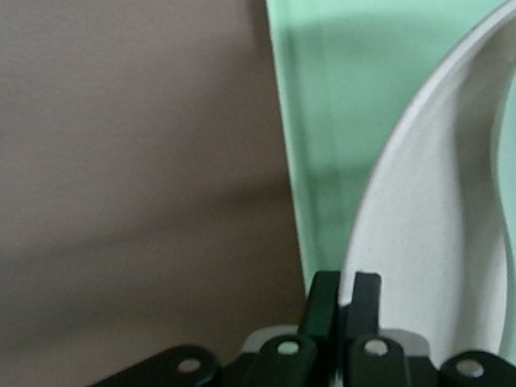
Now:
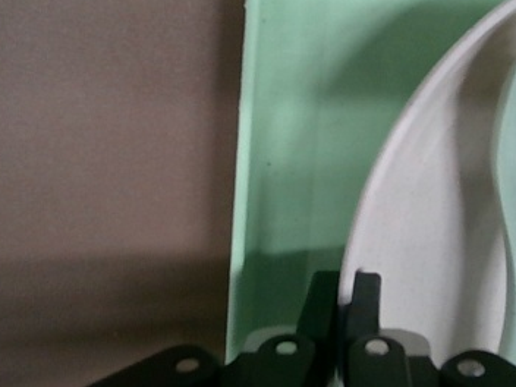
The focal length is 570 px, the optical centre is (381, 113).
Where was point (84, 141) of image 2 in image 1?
[191, 139]
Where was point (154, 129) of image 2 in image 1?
[230, 124]
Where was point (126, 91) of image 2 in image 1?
[210, 104]
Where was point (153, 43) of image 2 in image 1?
[219, 72]
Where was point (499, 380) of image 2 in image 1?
on the gripper
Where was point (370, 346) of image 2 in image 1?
on the gripper
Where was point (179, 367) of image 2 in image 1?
on the gripper
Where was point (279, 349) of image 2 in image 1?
on the gripper
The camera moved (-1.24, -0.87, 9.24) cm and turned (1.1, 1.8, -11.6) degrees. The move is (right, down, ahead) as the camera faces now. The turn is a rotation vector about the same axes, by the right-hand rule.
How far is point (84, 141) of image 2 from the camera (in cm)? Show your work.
In image 1: (191, 139)
Lens distortion: small
Corrected for the turn = (191, 139) rotated by (-1.1, -1.8, 11.6) degrees = (168, 109)
Parallax in x = 168 - 84 = 84 px
Pixels from centre = 168 - 381 = -213 px
Depth = (focal length · move right - pixels from centre · move ahead) / parallax = (570 · (-1.24) - (-213) · 9.24) / 84 = (-706.8 - (-1968.12)) / 84 = 1261.32 / 84 = 15.0 cm
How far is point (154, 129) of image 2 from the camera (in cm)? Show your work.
In image 1: (230, 124)
Lens distortion: small
Corrected for the turn = (230, 124) rotated by (-1.1, -1.8, 11.6) degrees = (211, 102)
Parallax in x = 211 - 154 = 57 px
Pixels from centre = 211 - 381 = -170 px
Depth = (focal length · move right - pixels from centre · move ahead) / parallax = (570 · (-1.24) - (-170) · 9.24) / 57 = (-706.8 - (-1570.8)) / 57 = 864 / 57 = 15.2 cm
